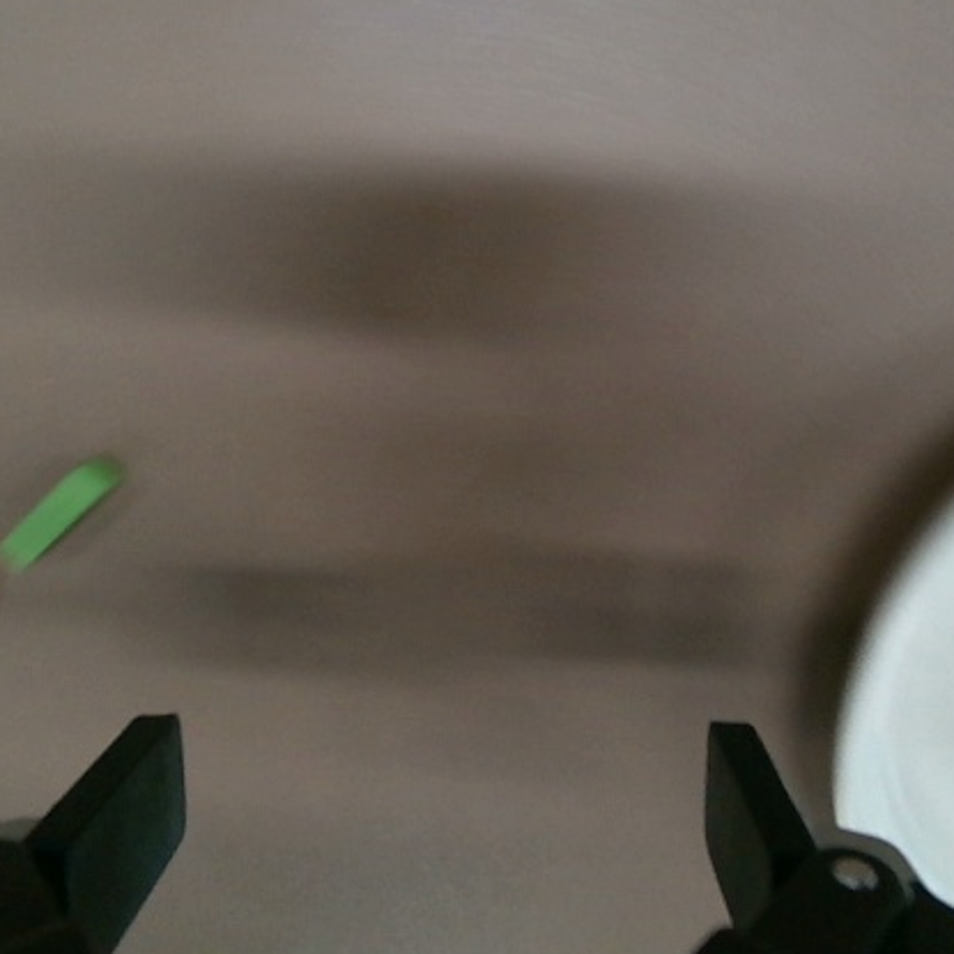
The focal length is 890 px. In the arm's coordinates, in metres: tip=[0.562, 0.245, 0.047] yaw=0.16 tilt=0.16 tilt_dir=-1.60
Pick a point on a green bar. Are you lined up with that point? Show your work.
Green bar: at (58, 516)
Going straight down, the gripper lands at: (471, 605)
Offset right in the picture ≈ -0.093 m
Offset up in the picture ≈ 0.026 m
Picture right, in the arm's axes = (cos(yaw), sin(yaw)) = (cos(0.16), sin(0.16)) = (0.987, 0.159)
Picture up, in the arm's axes = (-sin(yaw), cos(yaw)) = (-0.159, 0.987)
Move = offset right × picture right + offset up × picture up = -0.093 × (0.987, 0.159) + 0.026 × (-0.159, 0.987) = (-0.096, 0.011) m
New position = tip + move = (0.562, 0.245) + (-0.096, 0.011) = (0.466, 0.256) m
Distance to move = √((-0.096)² + 0.011²) = 0.097 m
Lined up (within 0.02 m)? 0.097 ≥ 0.02, so no
